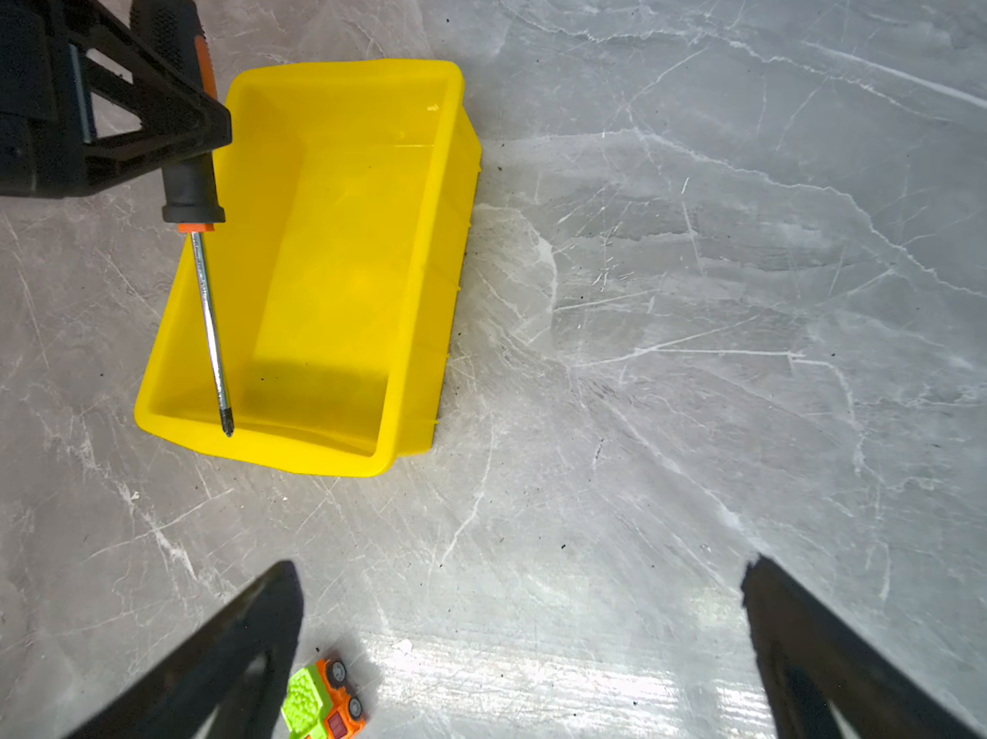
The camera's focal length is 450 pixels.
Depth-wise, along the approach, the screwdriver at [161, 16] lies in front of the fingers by 6.4 in.
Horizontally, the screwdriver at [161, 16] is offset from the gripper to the left.
